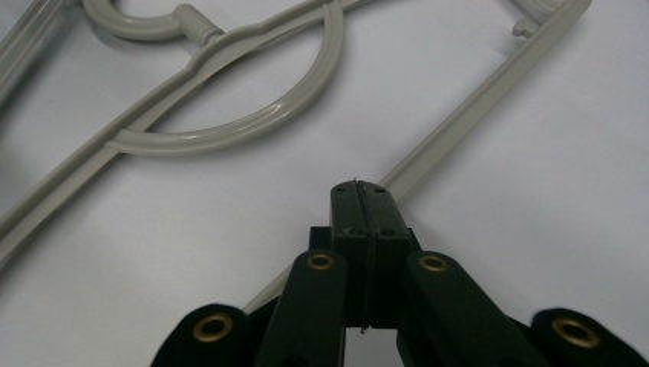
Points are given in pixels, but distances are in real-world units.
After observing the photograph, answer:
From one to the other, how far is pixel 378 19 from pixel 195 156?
0.12 meters

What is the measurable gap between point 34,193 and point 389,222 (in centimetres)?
13.6

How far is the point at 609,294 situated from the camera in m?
0.12

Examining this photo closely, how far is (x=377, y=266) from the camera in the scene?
7.2 cm

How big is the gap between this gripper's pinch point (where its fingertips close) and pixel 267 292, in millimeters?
43

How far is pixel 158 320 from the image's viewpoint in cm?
11.2

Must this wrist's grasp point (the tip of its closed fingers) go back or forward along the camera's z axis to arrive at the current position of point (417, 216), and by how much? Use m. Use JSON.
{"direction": "forward", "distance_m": 0.019}

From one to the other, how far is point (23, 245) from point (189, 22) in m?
0.12

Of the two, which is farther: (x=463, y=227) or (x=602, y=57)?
(x=602, y=57)

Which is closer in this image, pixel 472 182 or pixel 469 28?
pixel 472 182

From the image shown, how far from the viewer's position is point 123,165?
0.443ft

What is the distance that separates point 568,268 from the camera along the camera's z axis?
0.411ft

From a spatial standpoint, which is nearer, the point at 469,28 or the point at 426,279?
the point at 426,279

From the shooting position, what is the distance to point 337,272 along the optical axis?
0.07 meters

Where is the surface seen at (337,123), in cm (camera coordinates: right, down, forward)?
(0.6, -2.7, 14.8)

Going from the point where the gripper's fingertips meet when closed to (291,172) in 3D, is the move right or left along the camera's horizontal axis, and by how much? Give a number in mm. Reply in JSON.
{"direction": "left", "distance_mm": 22}

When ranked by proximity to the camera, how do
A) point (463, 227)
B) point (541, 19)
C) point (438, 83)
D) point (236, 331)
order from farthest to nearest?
point (541, 19) > point (438, 83) > point (463, 227) > point (236, 331)

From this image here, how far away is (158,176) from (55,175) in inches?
1.54

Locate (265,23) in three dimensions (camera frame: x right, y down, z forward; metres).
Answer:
(-0.030, -0.081, 0.169)

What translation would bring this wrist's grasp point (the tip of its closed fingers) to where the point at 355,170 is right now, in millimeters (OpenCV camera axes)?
(4, -12, 27)

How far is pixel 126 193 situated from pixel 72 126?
1.69 inches

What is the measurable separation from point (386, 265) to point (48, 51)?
0.614ft

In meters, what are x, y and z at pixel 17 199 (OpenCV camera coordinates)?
(-0.117, 0.006, 0.127)

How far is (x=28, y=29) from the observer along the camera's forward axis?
16.2cm

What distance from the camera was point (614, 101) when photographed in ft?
0.53

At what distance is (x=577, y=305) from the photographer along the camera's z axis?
0.393ft

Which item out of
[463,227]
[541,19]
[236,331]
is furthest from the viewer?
[541,19]
